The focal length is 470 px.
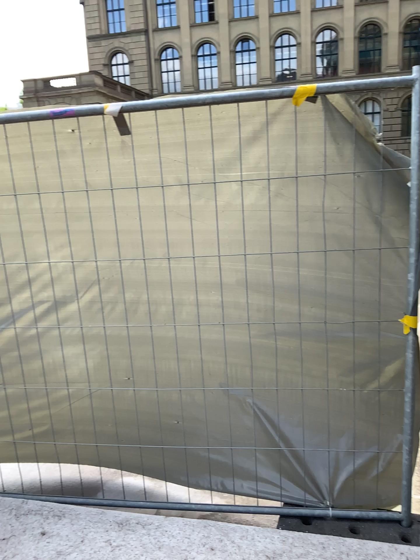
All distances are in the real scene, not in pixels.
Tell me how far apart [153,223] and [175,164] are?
31 centimetres

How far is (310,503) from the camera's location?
2.15m

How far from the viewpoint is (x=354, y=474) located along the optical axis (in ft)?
7.02

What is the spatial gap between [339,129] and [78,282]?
1457 millimetres

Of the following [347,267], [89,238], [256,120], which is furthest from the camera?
[89,238]

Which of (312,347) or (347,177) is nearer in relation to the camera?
(347,177)

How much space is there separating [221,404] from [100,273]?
36.4 inches

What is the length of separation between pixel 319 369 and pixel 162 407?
90cm

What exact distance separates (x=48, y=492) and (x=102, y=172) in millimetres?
1711

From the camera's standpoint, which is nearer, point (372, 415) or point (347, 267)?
point (347, 267)

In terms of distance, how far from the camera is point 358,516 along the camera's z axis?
2.06 metres

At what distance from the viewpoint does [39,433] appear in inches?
106

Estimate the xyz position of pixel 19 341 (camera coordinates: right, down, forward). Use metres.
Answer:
(-1.06, 0.35, 2.58)

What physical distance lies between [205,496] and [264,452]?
35 cm

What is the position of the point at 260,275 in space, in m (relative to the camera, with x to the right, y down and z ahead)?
(0.23, -0.01, 2.14)

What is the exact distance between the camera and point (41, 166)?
2102 millimetres

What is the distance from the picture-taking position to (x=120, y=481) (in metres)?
2.45

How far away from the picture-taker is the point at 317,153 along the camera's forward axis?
183 cm

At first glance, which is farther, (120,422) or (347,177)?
(120,422)

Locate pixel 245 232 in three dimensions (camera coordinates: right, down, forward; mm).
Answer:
(152, -207, 2080)

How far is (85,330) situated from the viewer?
8.24 feet

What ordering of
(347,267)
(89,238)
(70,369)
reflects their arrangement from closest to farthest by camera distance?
(347,267) → (89,238) → (70,369)

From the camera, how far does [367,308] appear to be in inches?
77.3
